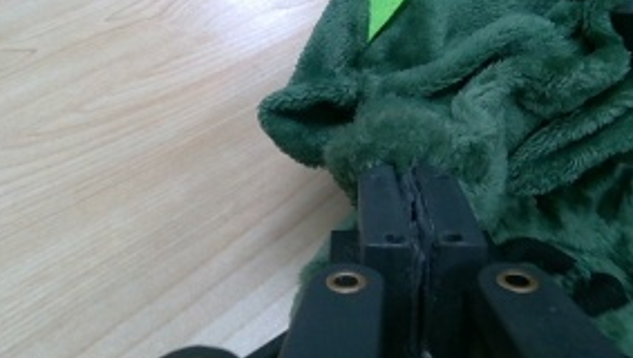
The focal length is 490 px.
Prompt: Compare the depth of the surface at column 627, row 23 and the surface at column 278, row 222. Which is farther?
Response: The surface at column 278, row 222, by depth.

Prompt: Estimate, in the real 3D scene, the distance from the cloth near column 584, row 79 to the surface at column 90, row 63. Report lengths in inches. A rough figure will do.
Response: About 9 inches.

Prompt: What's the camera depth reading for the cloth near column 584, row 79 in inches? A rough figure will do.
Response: The cloth near column 584, row 79 sits about 5 inches away.

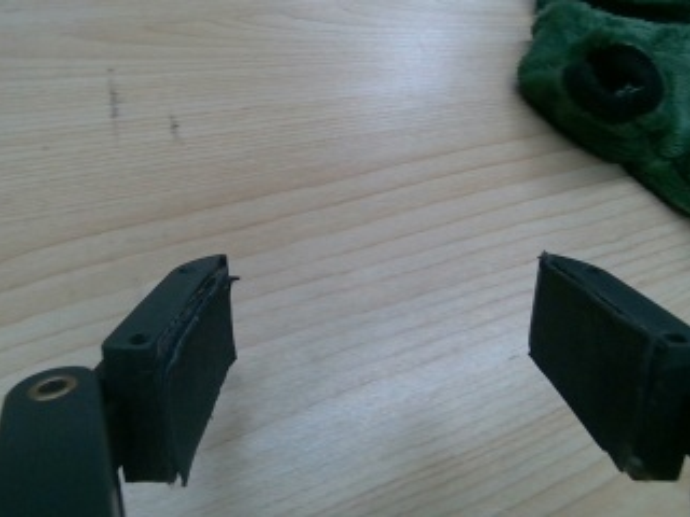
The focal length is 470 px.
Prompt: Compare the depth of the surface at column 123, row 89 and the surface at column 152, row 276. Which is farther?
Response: The surface at column 123, row 89, by depth.

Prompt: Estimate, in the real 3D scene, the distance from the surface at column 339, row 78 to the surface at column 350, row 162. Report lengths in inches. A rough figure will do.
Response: About 2 inches.

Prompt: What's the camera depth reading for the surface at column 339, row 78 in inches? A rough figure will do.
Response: The surface at column 339, row 78 sits about 8 inches away.

